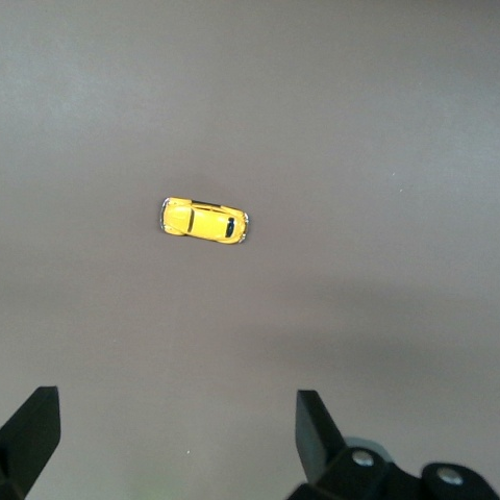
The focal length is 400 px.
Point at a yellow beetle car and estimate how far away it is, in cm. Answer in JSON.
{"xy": [202, 222], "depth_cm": 50.2}
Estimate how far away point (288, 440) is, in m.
0.595
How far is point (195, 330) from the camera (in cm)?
56.9
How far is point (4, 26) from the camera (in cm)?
49.9
